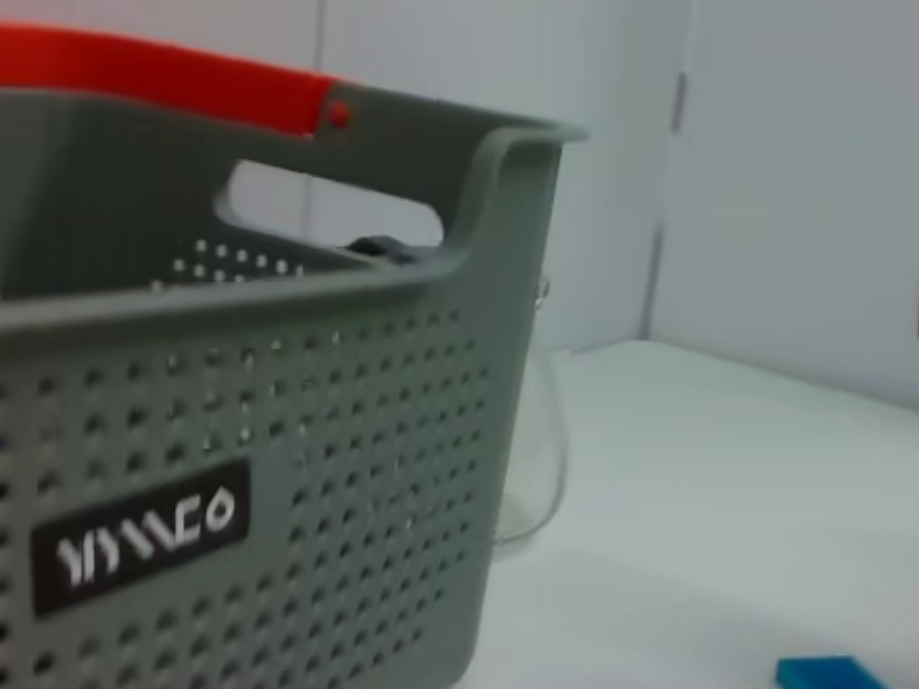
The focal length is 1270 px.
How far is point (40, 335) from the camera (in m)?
0.242
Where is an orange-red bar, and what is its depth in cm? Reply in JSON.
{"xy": [111, 69], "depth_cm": 51.0}
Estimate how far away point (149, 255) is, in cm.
52.3
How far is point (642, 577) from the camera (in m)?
0.558
